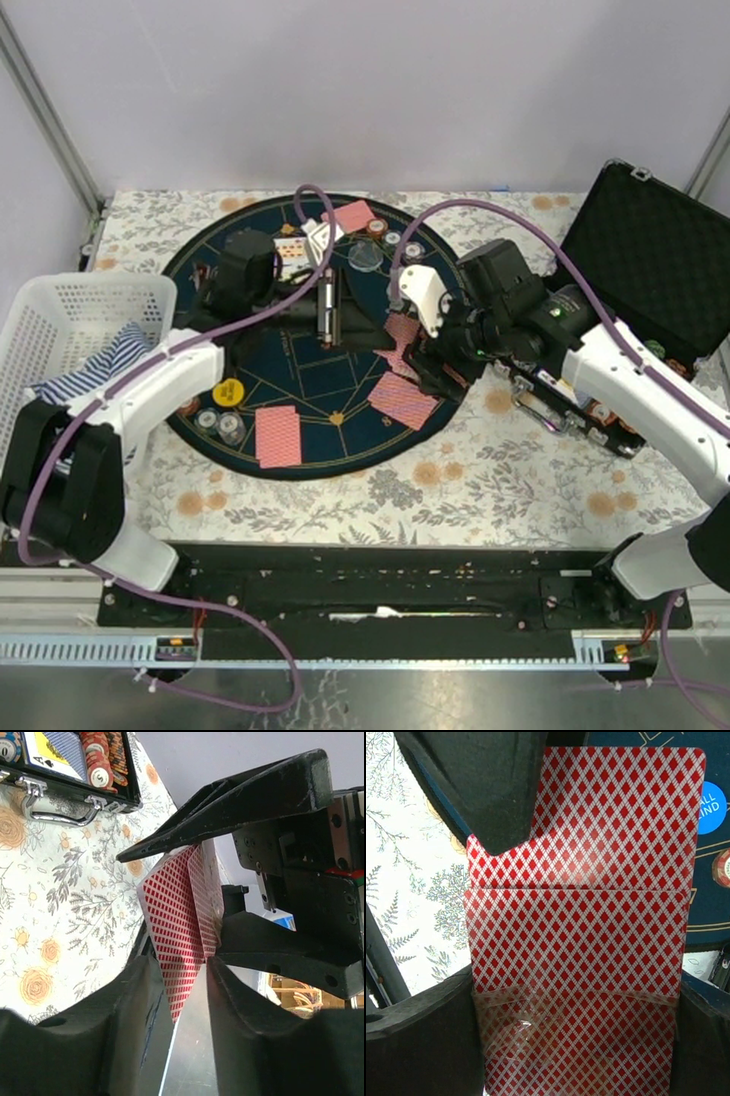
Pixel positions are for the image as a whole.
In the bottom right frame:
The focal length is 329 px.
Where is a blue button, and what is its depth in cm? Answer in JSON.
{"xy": [709, 806], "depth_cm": 31.6}
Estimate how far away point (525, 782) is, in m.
0.072
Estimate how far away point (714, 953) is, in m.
0.343
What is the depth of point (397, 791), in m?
0.313
